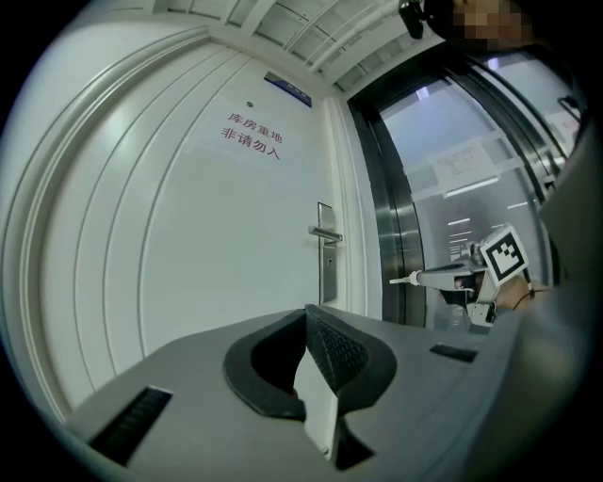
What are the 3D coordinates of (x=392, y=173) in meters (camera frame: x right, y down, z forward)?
(0.578, -0.432, 0.801)

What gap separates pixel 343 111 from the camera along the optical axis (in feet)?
2.864

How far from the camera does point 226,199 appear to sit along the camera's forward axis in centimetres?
29.6

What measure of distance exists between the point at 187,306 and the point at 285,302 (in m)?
0.221

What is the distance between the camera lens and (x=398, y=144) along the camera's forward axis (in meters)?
0.790

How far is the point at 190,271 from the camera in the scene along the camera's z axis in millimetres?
228

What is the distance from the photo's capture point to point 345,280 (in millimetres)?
459

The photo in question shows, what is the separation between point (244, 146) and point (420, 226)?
2.907 ft

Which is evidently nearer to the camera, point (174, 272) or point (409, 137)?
point (174, 272)

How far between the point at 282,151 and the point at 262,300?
0.459 metres

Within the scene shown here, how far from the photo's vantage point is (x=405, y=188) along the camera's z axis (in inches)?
28.75

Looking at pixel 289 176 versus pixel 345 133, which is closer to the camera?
pixel 289 176

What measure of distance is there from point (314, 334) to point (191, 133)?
478 mm

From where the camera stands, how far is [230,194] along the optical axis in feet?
0.998

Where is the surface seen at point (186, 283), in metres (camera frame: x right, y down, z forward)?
(-0.227, 0.086, 0.217)

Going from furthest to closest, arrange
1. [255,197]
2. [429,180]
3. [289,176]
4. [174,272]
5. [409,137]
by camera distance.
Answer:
[409,137] > [429,180] > [289,176] > [255,197] > [174,272]

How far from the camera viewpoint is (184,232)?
0.757ft

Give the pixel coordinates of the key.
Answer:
[407,279]
